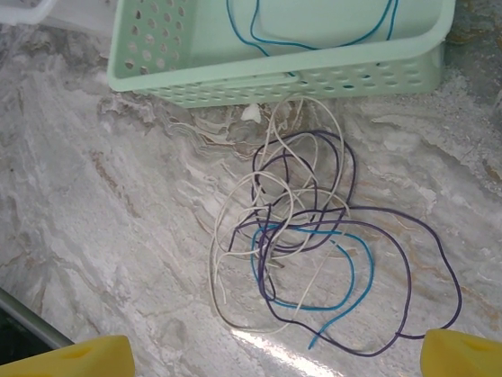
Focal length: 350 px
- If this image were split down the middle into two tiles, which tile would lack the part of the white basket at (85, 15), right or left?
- Right.
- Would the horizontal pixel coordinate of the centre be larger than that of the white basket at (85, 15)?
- Yes.
